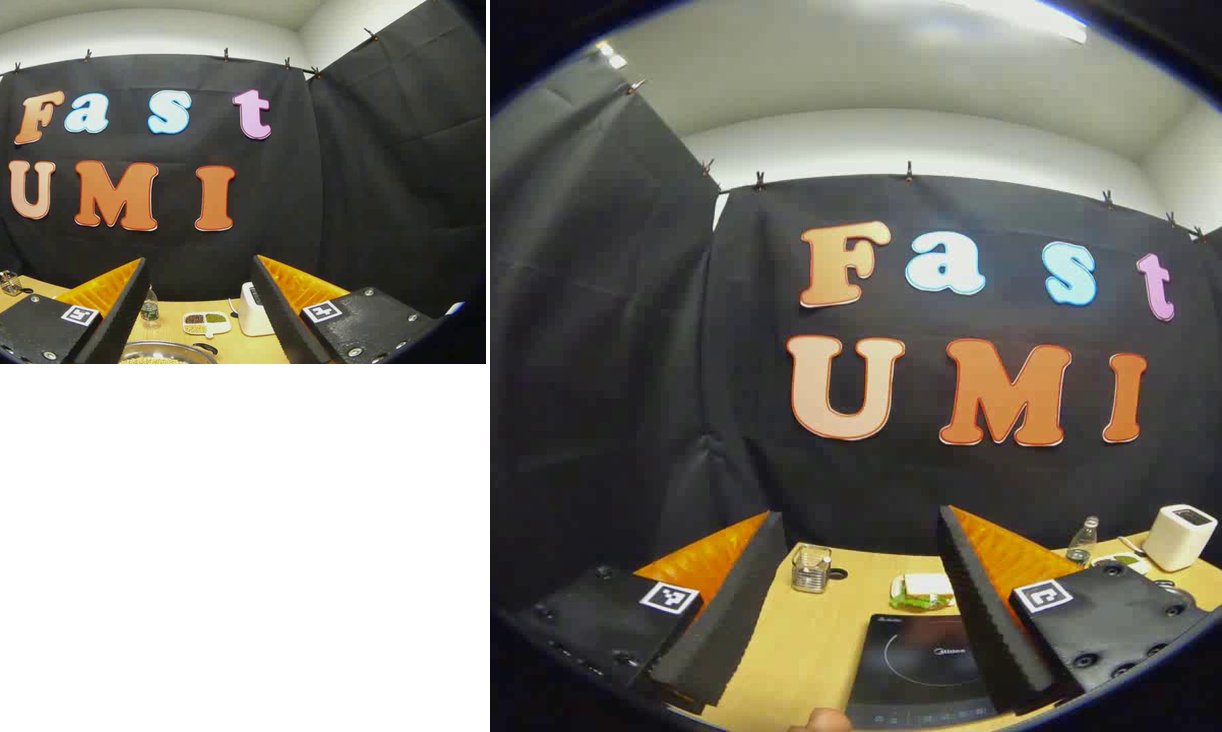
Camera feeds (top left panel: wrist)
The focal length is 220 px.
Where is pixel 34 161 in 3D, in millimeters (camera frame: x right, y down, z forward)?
(-943, -82, 628)

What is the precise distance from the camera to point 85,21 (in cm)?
95.8

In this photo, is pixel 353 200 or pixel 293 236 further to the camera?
pixel 293 236

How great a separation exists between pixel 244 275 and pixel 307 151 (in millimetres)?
755

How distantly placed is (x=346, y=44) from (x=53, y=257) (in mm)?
2413

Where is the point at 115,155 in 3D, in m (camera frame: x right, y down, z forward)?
(-0.523, -0.124, 0.772)

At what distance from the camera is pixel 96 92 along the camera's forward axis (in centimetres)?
76.4

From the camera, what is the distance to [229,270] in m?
0.906

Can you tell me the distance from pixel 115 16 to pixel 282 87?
1.686m

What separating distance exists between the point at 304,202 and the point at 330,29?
1673 mm

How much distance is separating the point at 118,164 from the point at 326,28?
2.035m

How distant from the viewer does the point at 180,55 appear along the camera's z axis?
3.067 ft

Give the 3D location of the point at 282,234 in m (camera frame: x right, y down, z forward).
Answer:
(0.197, 0.281, 0.994)

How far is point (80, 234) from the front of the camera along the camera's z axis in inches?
27.39

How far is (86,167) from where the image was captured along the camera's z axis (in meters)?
0.721

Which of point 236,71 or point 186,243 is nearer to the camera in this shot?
point 186,243

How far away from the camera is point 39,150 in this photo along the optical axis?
0.641 metres

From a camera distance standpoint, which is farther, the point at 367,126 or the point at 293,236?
the point at 293,236

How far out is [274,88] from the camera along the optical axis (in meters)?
1.080

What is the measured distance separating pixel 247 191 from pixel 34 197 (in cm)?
100.2

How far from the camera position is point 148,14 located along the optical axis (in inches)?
47.64
